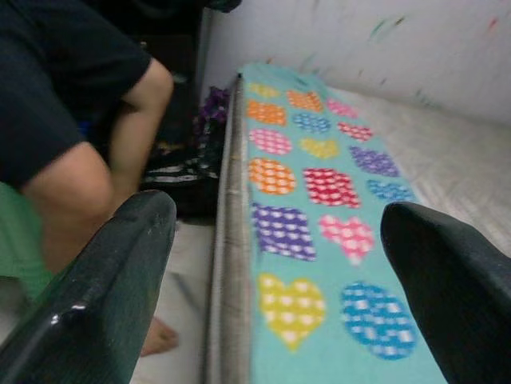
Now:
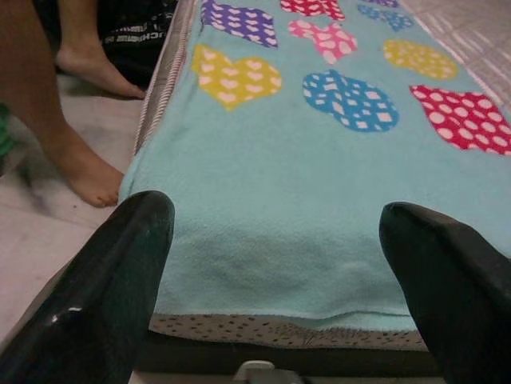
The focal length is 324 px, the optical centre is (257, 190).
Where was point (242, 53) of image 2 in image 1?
[290, 273]
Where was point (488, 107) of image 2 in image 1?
hidden
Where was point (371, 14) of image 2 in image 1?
[379, 191]
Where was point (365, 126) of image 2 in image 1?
[393, 351]
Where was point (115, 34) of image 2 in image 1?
[154, 174]
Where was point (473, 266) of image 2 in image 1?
on the gripper
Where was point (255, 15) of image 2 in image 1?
[293, 216]
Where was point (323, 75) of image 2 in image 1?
[353, 287]
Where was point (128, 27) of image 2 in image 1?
[164, 168]
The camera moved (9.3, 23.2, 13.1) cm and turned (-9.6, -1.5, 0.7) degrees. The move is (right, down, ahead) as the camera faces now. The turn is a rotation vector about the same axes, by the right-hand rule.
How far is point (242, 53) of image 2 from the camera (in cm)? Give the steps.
Same point in image 1: (290, 273)
Lens distortion: small
Without the rotation = (290, 273) rotated by (9.6, 1.5, -0.7) degrees = (298, 217)
Parallax in y = 217 - 53 = 164 px
Pixels from centre = 217 - 190 = 27 px
Depth = (focal length * move down - pixels from centre * move ahead) / parallax = (324 * 23.2 - 27 * 13.1) / 164 = (7516.8 - 353.7) / 164 = 7163.1 / 164 = 43.7 cm
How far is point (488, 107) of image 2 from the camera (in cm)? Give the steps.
Same point in image 1: hidden, so can't triangulate
Depth ≈ 48.4 cm
